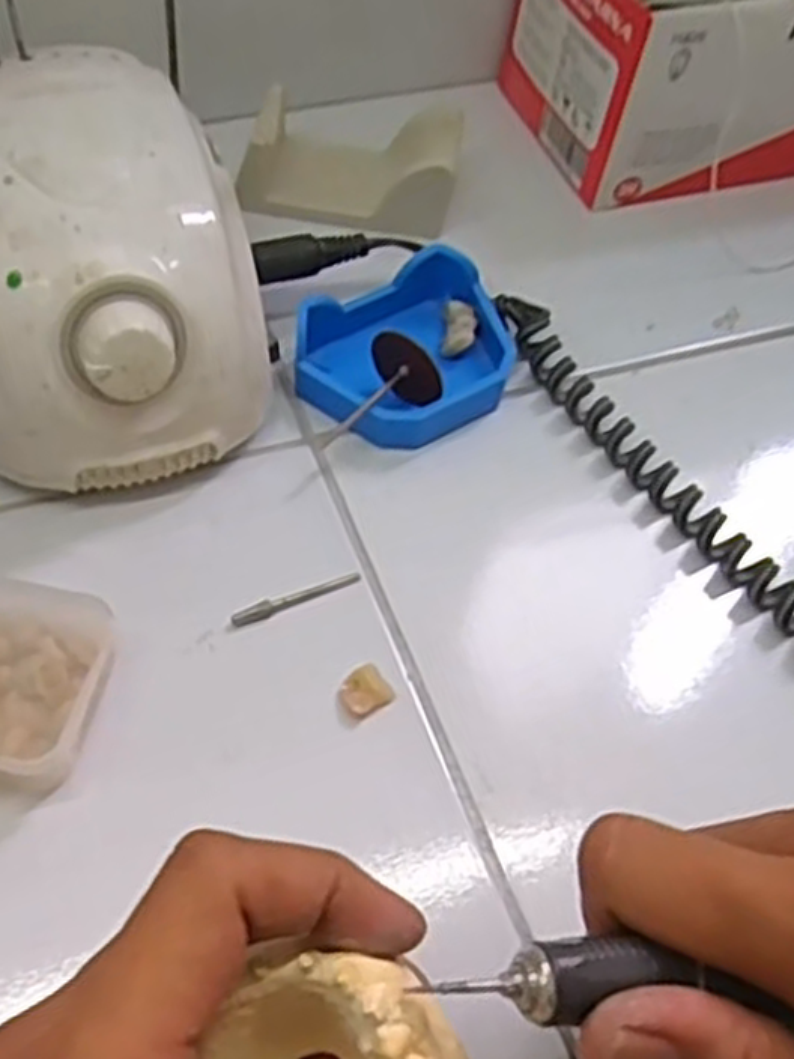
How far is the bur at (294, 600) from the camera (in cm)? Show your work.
Opposite edges: (229, 624), (355, 572)
Physical size: about 4.3 cm
Apparent size = sqrt((355 - 229)^2 + (624 - 572)^2) = 136 px
Focal length: about 1030 px
Distance = focal length * physical size / apparent size = 1030 * 4.3 / 136 = 32.6 cm
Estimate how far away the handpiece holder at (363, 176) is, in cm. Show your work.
Opposite edges: (247, 147), (456, 177)
Physical size: about 8.9 cm
Apparent size = sqrt((456 - 247)^2 + (177 - 147)^2) = 211 px
Distance = focal length * physical size / apparent size = 1030 * 8.9 / 211 = 43.4 cm
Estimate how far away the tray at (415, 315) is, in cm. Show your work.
Opposite edges: (299, 397), (497, 309)
Physical size: about 7.8 cm
Apparent size = sqrt((497 - 299)^2 + (397 - 309)^2) = 217 px
Distance = focal length * physical size / apparent size = 1030 * 7.8 / 217 = 37.0 cm
